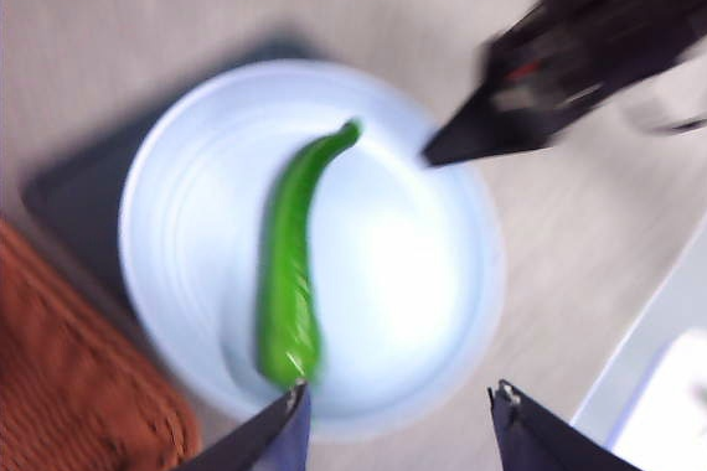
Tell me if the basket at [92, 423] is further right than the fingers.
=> no
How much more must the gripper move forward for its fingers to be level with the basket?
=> 17.2 cm ahead.
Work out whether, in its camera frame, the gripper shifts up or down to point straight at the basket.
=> Down, as the camera sees it.
